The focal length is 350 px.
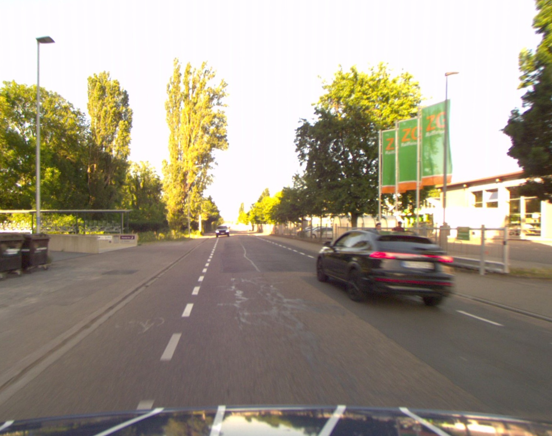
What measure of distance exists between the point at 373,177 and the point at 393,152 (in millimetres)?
3361

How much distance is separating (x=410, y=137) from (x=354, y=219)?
25.7 ft

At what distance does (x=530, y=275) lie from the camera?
1211 cm

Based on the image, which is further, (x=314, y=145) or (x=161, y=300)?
(x=314, y=145)

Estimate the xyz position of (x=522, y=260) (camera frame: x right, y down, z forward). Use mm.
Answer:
(11269, 2070, 18619)

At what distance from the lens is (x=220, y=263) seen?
1548 cm

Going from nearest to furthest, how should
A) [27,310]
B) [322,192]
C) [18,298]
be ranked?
[27,310] → [18,298] → [322,192]

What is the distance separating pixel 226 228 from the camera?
52124 millimetres

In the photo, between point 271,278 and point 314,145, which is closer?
point 271,278

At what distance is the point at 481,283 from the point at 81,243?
20.3 meters

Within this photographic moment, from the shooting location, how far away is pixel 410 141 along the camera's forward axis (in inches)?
740

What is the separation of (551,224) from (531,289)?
31.1 meters

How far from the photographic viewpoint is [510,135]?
554 inches

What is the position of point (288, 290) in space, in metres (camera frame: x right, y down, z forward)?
(0.22, 1.80, 8.84)

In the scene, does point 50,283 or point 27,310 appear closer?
point 27,310

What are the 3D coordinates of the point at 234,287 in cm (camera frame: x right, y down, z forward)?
(-119, 189, 948)

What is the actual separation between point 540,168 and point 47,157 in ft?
177

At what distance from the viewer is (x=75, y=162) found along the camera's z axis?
59770 mm

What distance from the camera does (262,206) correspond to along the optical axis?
224 ft

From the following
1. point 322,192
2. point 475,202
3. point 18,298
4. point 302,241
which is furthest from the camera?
point 475,202

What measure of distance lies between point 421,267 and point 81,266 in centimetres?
1334

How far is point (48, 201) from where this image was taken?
39.6 meters

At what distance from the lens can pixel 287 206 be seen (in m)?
40.9
